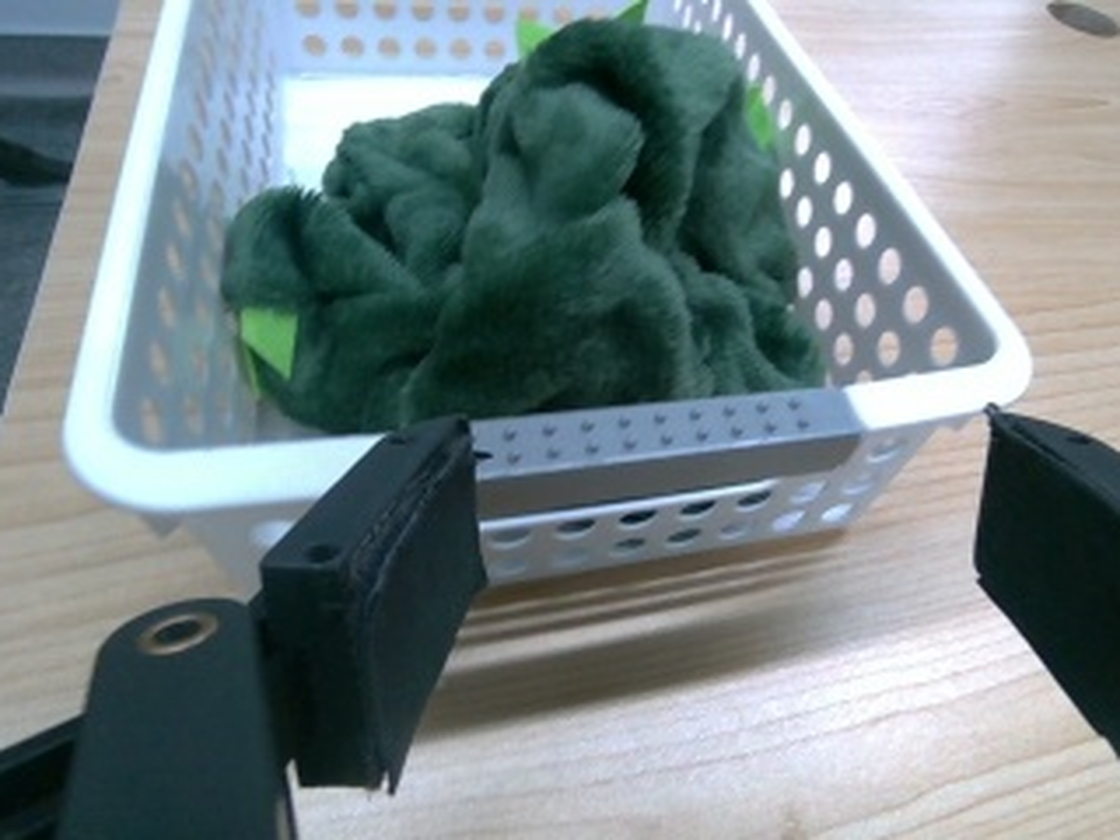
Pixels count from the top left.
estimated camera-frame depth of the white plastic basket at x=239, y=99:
0.227 m
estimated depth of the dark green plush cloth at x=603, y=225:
0.137 m
